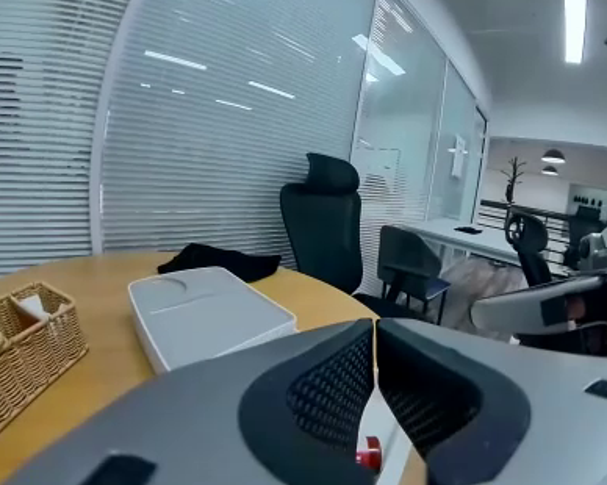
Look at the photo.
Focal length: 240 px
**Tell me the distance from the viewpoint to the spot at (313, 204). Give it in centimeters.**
96.7 centimeters.

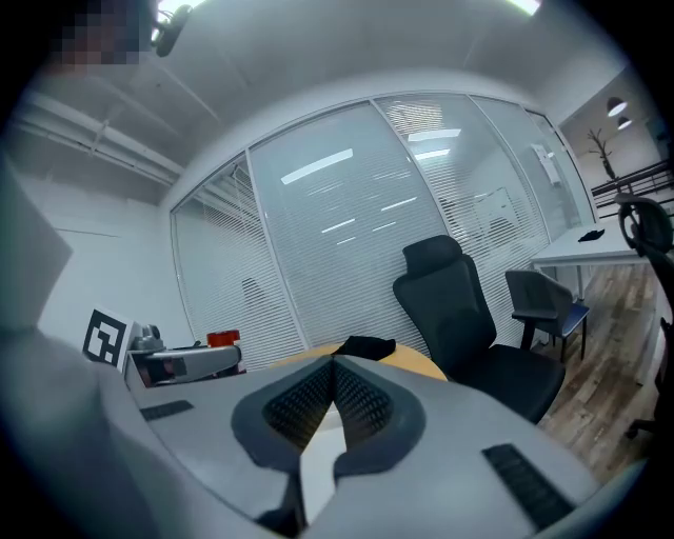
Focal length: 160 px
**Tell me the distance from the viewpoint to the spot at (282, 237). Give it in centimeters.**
93.7 centimeters.

